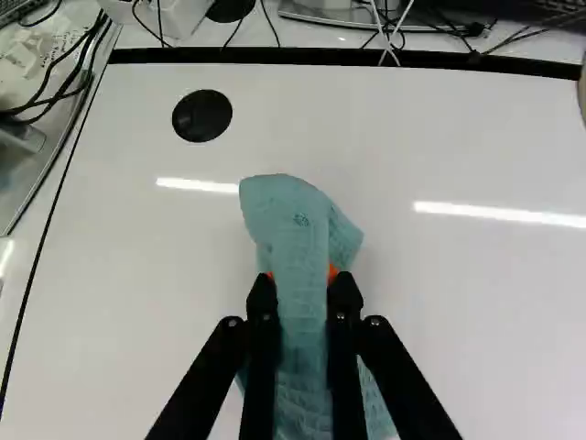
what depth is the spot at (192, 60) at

The spot at (192, 60) has a depth from the camera of 34.3 centimeters.

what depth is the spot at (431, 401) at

The spot at (431, 401) has a depth from the camera of 8.4 centimeters.

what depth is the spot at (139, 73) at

The spot at (139, 73) has a depth from the camera of 34.1 centimeters.

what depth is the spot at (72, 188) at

The spot at (72, 188) has a depth from the camera of 30.1 centimeters.

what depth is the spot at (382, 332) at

The spot at (382, 332) has a depth from the camera of 11.5 centimeters.

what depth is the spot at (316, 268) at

The spot at (316, 268) has a depth from the camera of 11.5 centimeters.

